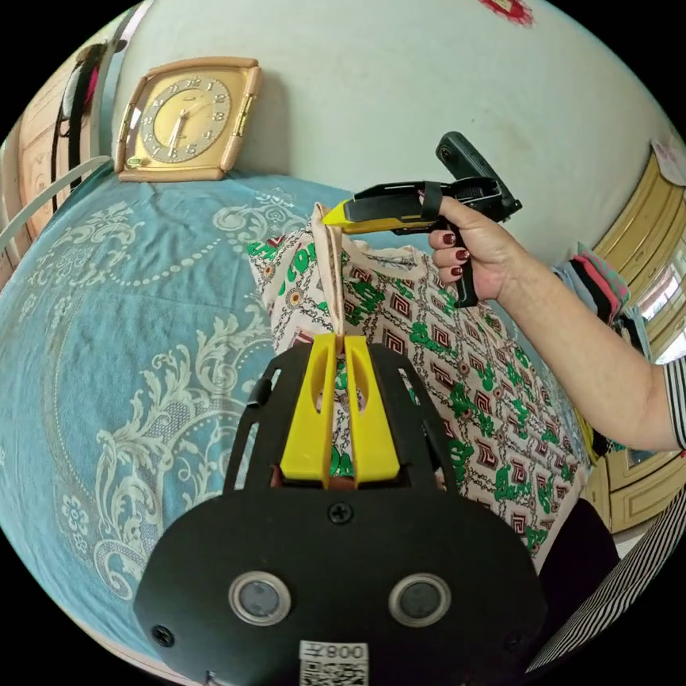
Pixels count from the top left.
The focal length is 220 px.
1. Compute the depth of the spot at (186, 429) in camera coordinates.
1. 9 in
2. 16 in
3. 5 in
1
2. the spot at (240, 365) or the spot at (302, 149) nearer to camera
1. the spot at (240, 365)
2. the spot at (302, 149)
1
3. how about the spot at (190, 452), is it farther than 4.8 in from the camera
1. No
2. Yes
2
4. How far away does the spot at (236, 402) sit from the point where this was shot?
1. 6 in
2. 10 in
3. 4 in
2
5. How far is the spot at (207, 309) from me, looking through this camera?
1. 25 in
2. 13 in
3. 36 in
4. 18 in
2
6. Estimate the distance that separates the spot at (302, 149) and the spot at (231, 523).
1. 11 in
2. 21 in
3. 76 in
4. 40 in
4
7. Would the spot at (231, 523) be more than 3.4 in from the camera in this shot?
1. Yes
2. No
2
